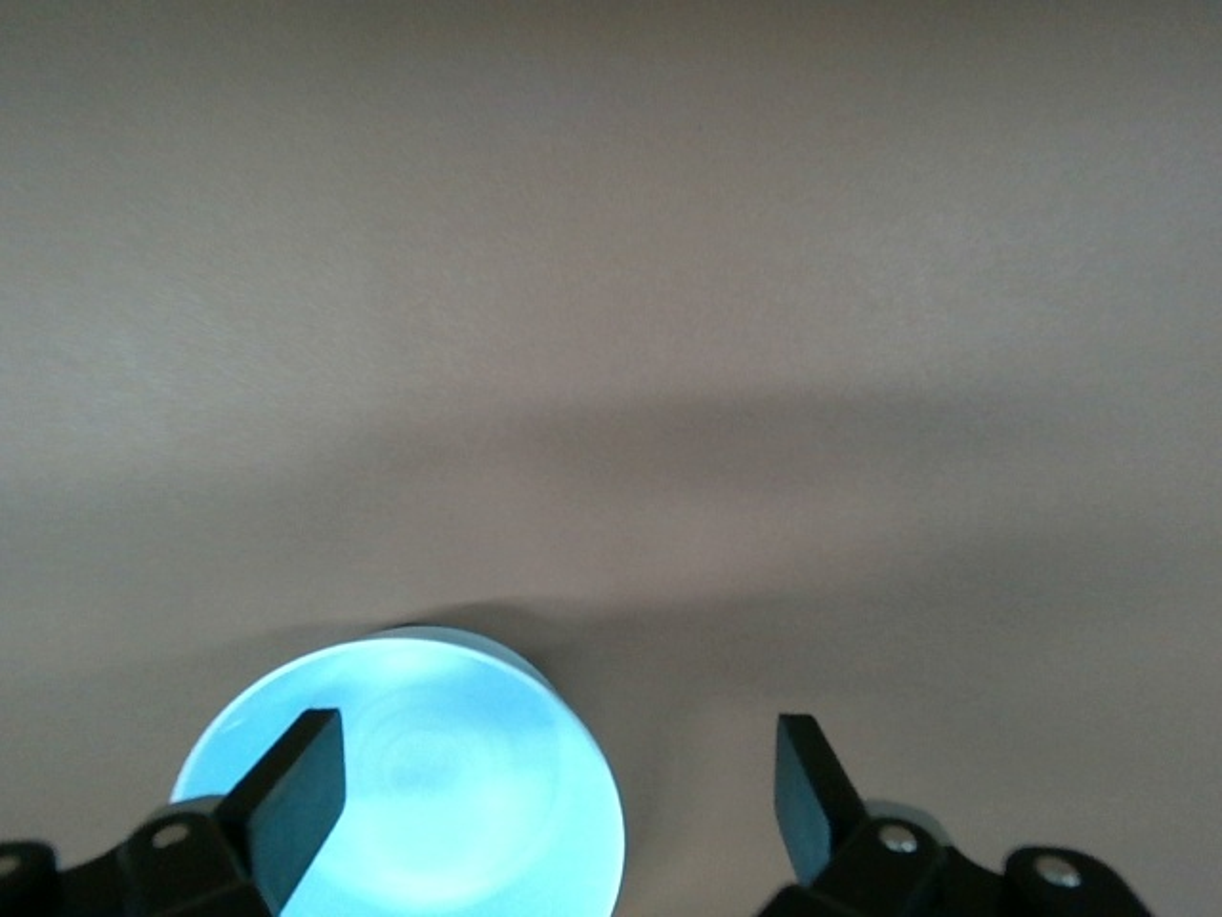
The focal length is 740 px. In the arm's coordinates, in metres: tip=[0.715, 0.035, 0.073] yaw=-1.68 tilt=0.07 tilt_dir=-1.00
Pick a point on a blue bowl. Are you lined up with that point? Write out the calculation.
Blue bowl: pixel (482, 812)
Where the gripper would land: (567, 630)
Offset right in the image: about -0.029 m
Offset up in the image: about -0.057 m
Image right, in the arm's axes = (cos(yaw), sin(yaw)) = (cos(-1.68), sin(-1.68)) = (-0.109, -0.994)
Image up, in the arm's axes = (-sin(yaw), cos(yaw)) = (0.994, -0.109)
Move = offset right * image right + offset up * image up = -0.029 * (-0.109, -0.994) + (-0.057) * (0.994, -0.109) = (-0.053, 0.035) m
Target = tip + move = (0.715, 0.035) + (-0.053, 0.035) = (0.662, 0.070) m
Distance to move = sqrt((-0.053)^2 + 0.035^2) = 0.064 m
Lined up (within 0.02 m)? 0.064 >= 0.02, so no
